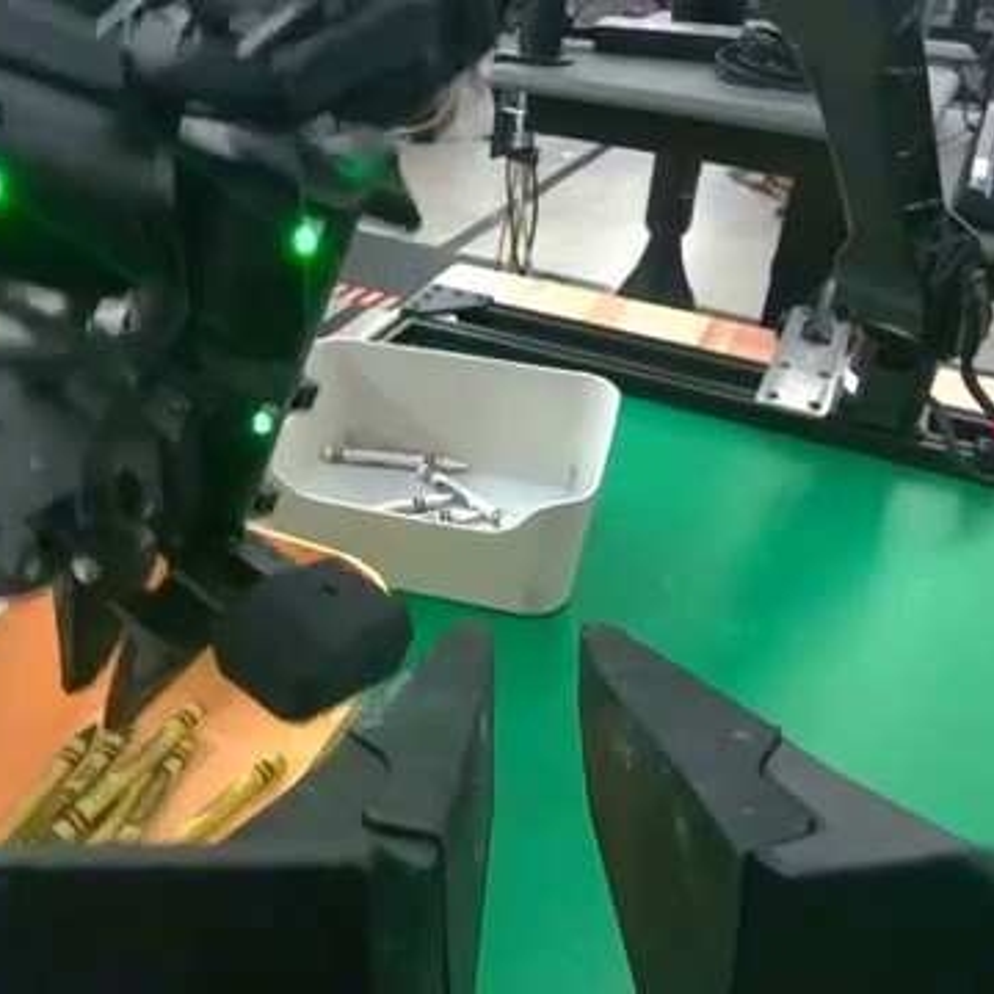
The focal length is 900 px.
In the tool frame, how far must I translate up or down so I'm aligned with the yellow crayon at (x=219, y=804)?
7.4 inches down
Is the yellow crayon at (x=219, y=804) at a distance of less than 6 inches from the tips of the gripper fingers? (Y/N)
N
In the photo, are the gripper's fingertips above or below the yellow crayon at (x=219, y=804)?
above
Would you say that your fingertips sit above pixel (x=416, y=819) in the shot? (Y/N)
Y
